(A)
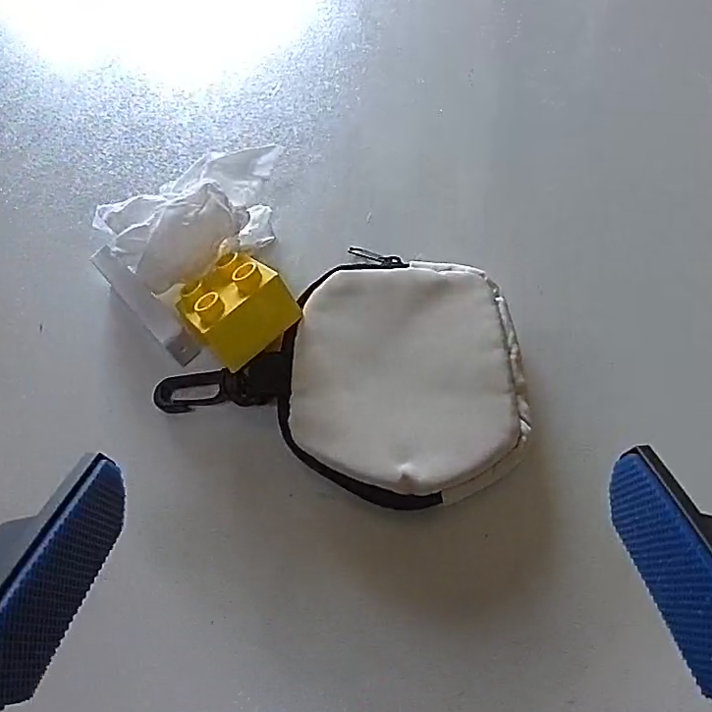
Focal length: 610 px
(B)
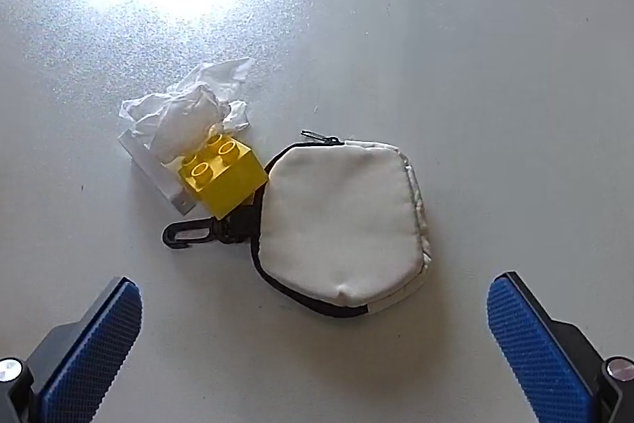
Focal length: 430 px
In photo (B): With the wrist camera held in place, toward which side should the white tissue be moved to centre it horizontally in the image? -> Right
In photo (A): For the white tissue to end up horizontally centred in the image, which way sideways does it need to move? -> Right
